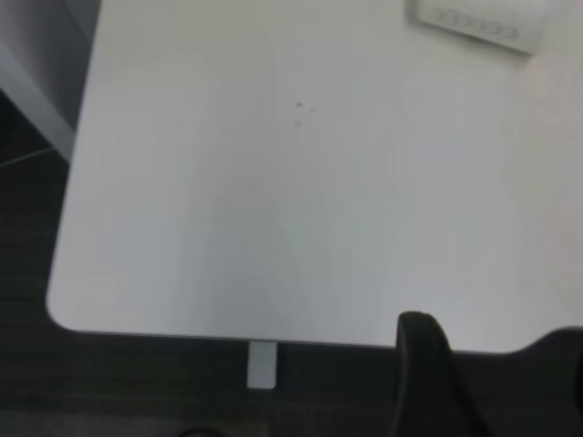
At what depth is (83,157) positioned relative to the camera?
554 millimetres

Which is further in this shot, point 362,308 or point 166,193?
point 166,193

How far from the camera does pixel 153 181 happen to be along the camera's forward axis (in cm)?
54.2

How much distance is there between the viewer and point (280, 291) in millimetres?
500

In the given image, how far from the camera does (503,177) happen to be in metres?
0.529

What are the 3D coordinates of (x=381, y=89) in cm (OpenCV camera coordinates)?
(8.5, -13.8, 56.8)

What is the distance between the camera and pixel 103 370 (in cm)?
128.8

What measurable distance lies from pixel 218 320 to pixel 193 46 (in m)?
0.294

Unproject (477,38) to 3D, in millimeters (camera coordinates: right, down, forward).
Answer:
(187, -194, 585)

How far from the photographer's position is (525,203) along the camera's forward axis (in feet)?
1.705

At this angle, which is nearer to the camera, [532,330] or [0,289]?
[532,330]

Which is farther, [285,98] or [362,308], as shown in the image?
[285,98]

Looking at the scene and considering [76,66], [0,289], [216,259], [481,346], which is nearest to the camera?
[481,346]

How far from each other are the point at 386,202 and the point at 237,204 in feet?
0.464

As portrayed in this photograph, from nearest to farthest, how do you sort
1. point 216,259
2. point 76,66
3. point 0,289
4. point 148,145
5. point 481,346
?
point 481,346, point 216,259, point 148,145, point 76,66, point 0,289

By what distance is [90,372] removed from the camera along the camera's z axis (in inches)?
50.68

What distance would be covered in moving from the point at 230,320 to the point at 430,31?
1.188ft

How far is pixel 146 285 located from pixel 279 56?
271 millimetres

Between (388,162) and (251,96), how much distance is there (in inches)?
6.10

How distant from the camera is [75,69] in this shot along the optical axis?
0.647 meters

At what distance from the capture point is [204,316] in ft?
1.627

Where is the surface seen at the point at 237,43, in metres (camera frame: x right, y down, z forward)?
(-0.064, -0.193, 0.593)

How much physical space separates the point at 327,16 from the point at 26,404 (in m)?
1.121
